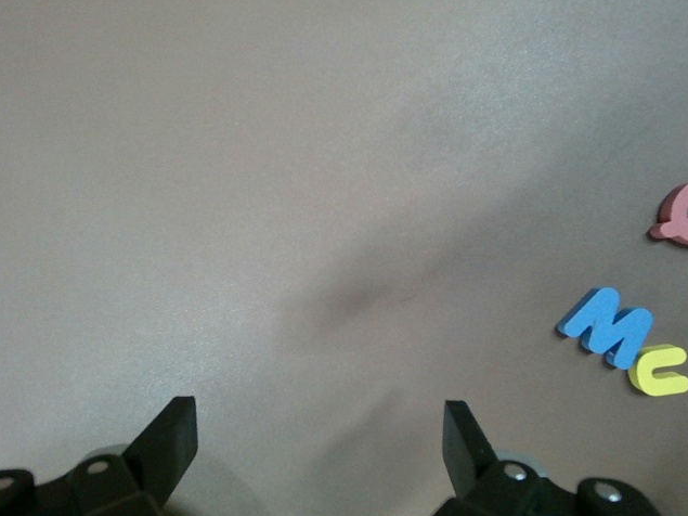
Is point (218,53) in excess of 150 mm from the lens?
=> yep
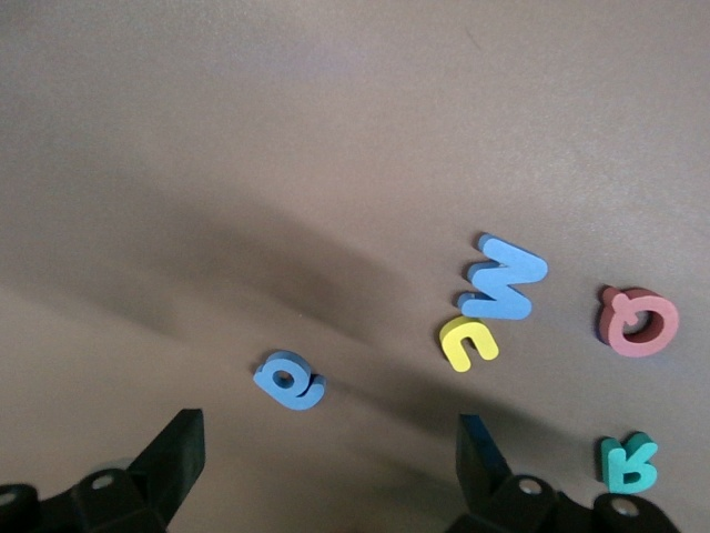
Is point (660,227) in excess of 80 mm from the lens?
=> yep
